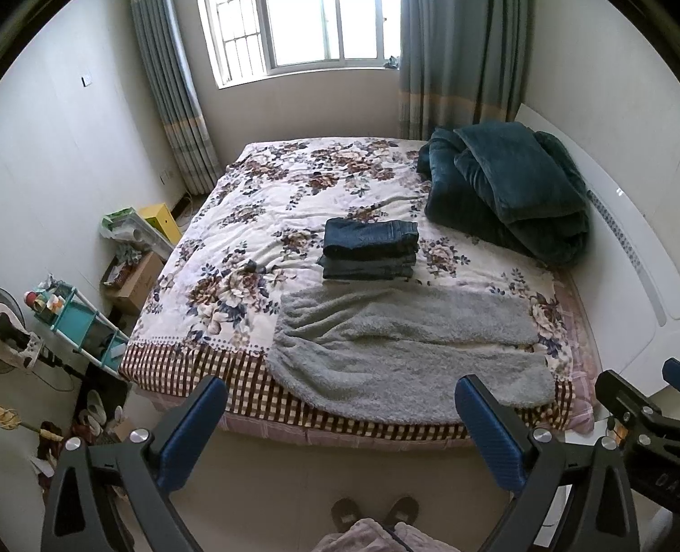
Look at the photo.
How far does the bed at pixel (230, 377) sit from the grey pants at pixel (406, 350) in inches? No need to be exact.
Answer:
21 inches.
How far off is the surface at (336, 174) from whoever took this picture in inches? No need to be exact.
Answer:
56 inches.
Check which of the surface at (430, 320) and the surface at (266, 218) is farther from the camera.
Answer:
The surface at (266, 218).
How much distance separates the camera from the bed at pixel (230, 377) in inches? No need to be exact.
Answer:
30 inches.
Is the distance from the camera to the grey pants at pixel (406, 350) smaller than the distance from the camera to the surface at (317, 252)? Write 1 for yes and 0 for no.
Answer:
1
